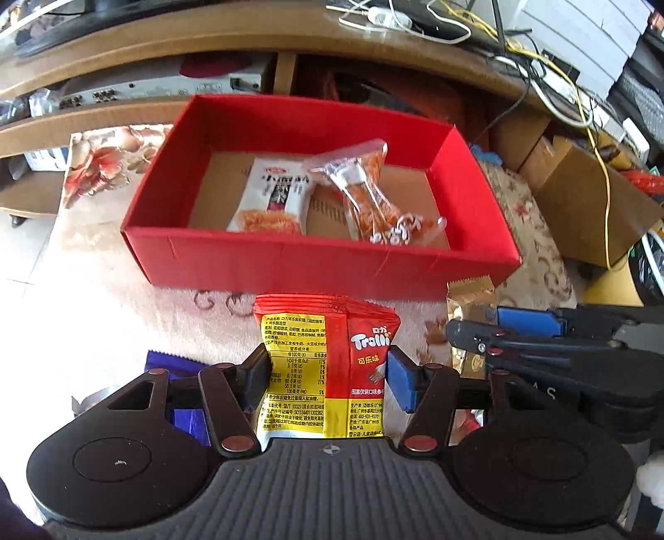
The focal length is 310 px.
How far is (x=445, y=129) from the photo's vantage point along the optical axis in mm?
295

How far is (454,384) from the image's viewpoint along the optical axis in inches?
3.51

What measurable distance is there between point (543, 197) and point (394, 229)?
34.2cm

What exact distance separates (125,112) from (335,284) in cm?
31.6

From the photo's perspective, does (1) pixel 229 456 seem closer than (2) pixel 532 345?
Yes

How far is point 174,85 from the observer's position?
0.285 m

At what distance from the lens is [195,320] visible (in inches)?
8.16

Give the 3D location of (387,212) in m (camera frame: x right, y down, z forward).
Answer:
(0.047, -0.056, 0.252)

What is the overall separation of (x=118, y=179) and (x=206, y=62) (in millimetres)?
179

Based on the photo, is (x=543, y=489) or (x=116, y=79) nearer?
(x=543, y=489)

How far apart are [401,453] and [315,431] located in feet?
0.247

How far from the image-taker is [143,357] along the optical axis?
0.184m

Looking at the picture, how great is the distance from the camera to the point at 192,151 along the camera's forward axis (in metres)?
0.257

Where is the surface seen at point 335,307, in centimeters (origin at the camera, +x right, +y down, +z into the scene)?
(0.2, 1.3, 14.9)

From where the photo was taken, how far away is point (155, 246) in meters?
0.168

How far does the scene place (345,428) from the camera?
0.126 metres

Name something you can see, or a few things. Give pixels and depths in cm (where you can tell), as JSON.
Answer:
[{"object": "red box", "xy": [316, 266], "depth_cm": 19.5}, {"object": "blue wrapper", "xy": [174, 366], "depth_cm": 18.0}, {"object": "gold packet", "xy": [473, 299], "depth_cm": 18.4}, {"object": "white snack packet", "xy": [274, 195], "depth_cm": 24.8}, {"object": "clear orange snack packet", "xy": [374, 200]}]

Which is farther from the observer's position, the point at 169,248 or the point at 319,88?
the point at 319,88
